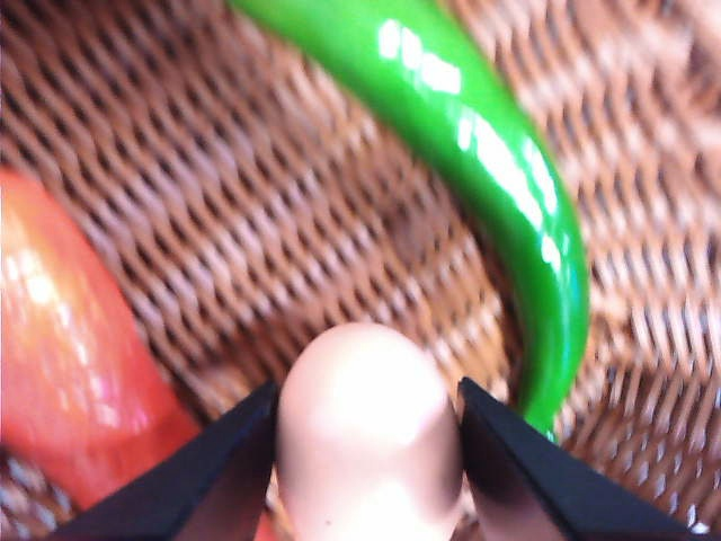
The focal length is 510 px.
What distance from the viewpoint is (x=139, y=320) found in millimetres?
130

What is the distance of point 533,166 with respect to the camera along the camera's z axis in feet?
0.374

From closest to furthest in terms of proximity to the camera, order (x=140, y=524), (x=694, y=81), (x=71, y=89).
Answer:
(x=140, y=524) → (x=694, y=81) → (x=71, y=89)

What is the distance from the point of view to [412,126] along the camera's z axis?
11.3 cm

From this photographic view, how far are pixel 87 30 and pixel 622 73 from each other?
120mm

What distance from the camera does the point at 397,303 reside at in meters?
0.143

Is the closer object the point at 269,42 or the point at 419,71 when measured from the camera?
the point at 419,71

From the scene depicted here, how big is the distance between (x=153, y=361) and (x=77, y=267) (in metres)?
0.029

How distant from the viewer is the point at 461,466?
0.110 metres

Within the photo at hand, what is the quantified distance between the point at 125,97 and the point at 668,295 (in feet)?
0.480

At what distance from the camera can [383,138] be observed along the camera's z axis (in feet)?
0.442

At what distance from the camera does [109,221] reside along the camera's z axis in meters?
0.126

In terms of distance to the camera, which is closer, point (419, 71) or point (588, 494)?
point (588, 494)

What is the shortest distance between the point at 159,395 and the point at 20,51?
0.086 m

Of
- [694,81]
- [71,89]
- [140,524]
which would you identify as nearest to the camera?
[140,524]

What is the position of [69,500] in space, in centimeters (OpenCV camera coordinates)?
(-6.8, 5.2, 11.4)

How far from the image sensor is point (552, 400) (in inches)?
5.60

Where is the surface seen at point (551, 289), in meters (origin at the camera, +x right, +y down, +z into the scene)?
(0.044, 0.005, 0.127)

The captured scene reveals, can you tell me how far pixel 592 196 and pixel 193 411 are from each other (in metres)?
0.118

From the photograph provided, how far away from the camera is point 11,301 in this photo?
0.308ft

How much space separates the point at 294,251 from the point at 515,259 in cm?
5.7

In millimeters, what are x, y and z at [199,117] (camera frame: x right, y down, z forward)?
(-43, -37, 127)

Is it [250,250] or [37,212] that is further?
[250,250]
